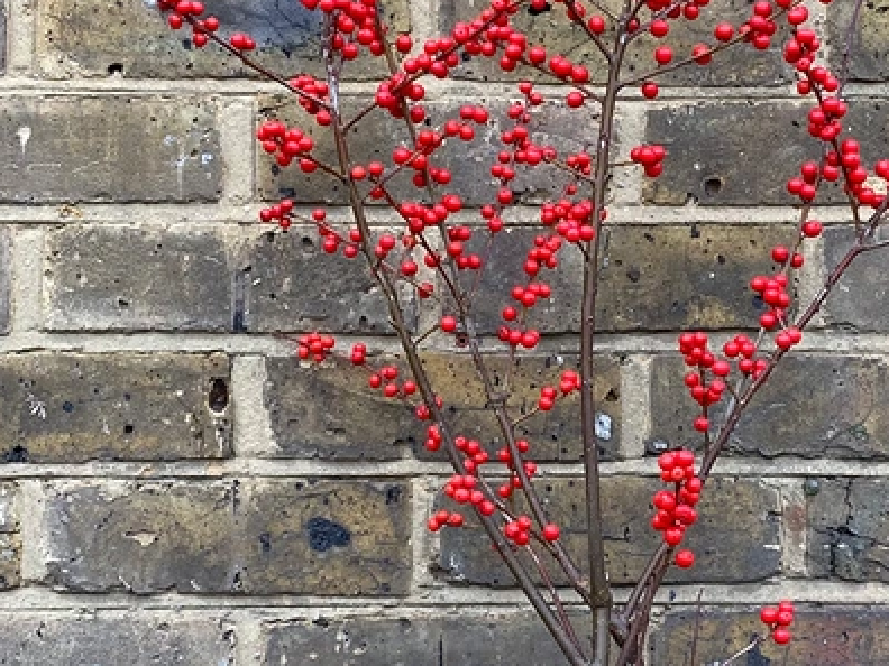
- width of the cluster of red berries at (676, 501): 0.02m
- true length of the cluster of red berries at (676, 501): 0.06m
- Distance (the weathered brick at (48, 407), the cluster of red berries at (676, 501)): 0.43m
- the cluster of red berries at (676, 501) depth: 1.34m
